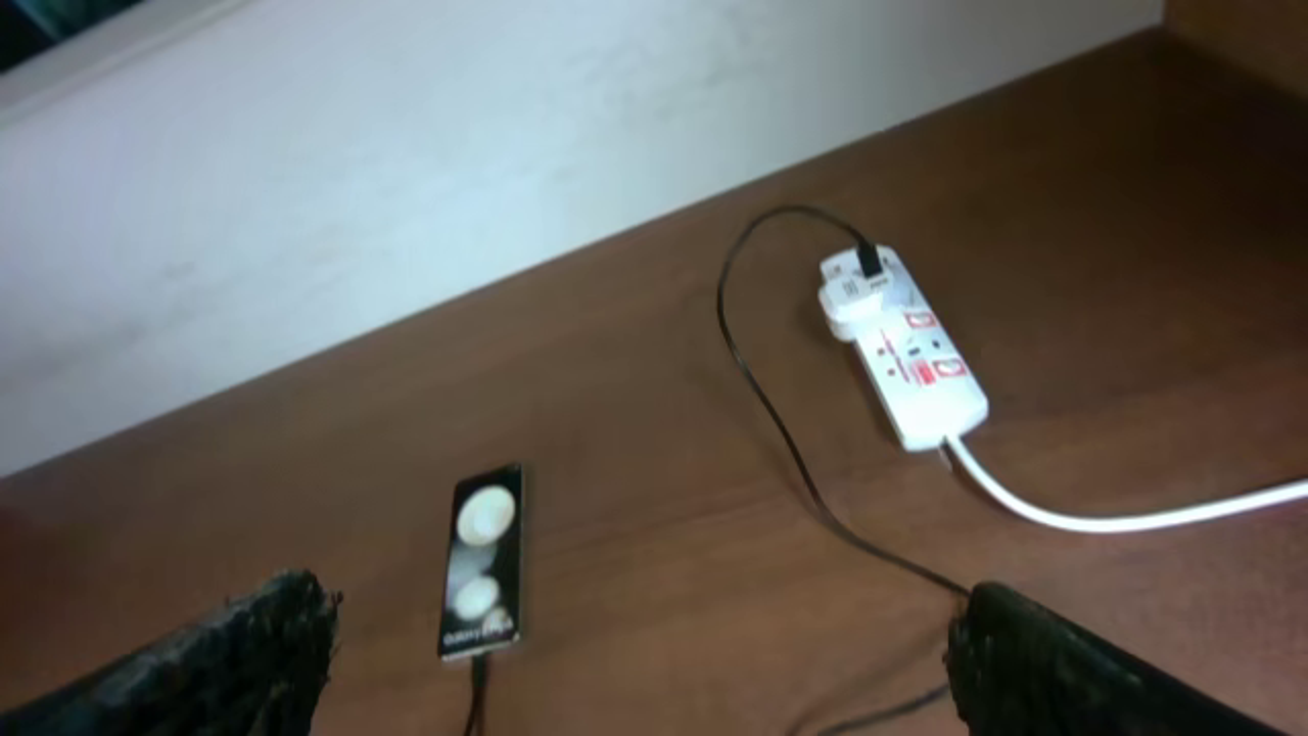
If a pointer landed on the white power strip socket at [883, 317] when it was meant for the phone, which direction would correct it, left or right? Left.
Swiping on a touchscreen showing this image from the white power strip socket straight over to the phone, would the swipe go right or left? Left.
